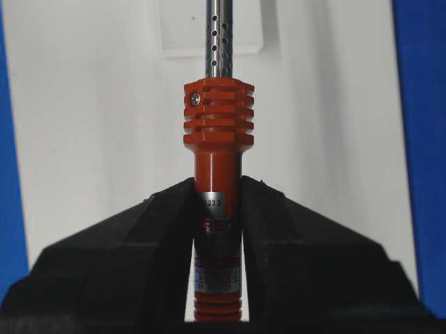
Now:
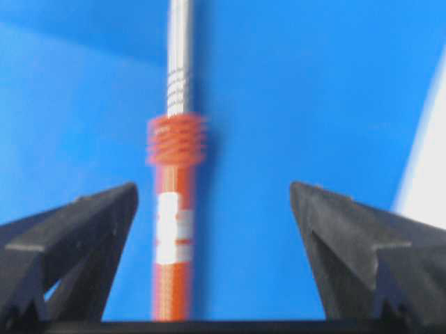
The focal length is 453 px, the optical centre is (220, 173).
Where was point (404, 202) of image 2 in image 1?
[24, 176]
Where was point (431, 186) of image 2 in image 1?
[44, 155]
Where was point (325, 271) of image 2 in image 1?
on the gripper
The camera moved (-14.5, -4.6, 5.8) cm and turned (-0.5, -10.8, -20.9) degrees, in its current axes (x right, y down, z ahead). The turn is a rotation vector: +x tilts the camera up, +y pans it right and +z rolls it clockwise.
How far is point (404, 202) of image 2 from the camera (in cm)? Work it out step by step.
Match in image 1: (24, 176)
Lens distortion: small
With the camera's turn undone = (24, 176) rotated by (0.5, 10.8, 20.9) degrees = (129, 121)
Parallax in x = 129 - 404 = -275 px
Pixels from centre = 129 - 220 = -91 px
Depth = (focal length × move right - pixels from centre × move ahead) / parallax = (453 × (-14.5) - (-91) × 5.8) / (-275) = (-6568.5 - (-527.8)) / (-275) = -6040.7 / (-275) = 22.0 cm
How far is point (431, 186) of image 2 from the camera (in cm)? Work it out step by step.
Match in image 1: (44, 155)
Lens distortion: small
With the camera's turn undone = (44, 155) rotated by (0.5, 10.8, 20.9) degrees = (152, 108)
Parallax in x = 152 - 431 = -279 px
Pixels from centre = 152 - 220 = -68 px
Depth = (focal length × move right - pixels from centre × move ahead) / parallax = (453 × (-14.5) - (-68) × 5.8) / (-279) = (-6568.5 - (-394.4)) / (-279) = -6174.1 / (-279) = 22.1 cm
